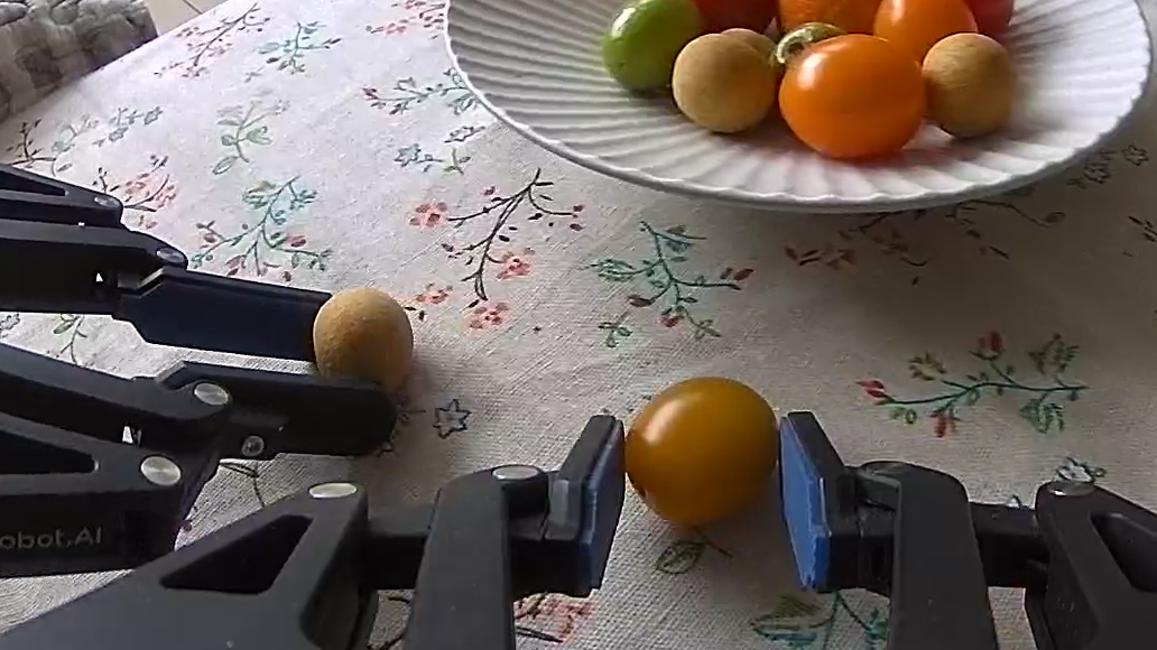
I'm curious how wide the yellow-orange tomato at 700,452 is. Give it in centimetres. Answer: 2.8 cm.
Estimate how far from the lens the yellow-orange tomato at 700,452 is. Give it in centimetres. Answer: 13.9 cm.
